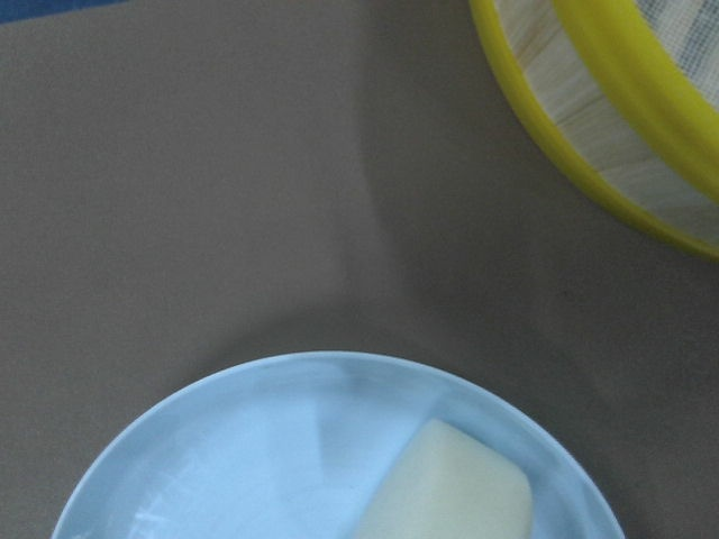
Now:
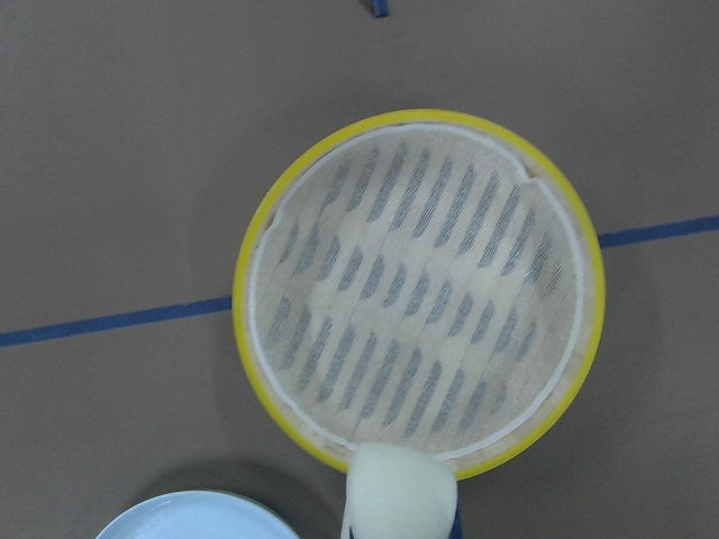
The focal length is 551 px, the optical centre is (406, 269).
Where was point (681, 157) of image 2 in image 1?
out of view
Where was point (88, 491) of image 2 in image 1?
out of view
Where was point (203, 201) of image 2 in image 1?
out of view
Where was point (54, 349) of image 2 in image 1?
out of view
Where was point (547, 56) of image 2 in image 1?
out of view
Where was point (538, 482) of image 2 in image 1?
out of view
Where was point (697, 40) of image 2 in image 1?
out of view
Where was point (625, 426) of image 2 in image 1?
out of view
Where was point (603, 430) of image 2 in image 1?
out of view
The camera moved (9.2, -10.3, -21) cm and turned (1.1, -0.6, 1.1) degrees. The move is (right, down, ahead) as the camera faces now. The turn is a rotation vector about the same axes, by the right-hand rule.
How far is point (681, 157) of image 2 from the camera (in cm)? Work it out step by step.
Match in image 1: out of view, so can't triangulate
Depth ≈ 36.5 cm
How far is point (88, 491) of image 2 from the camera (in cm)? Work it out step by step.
Match in image 1: out of view, so can't triangulate
Depth ≈ 39.0 cm
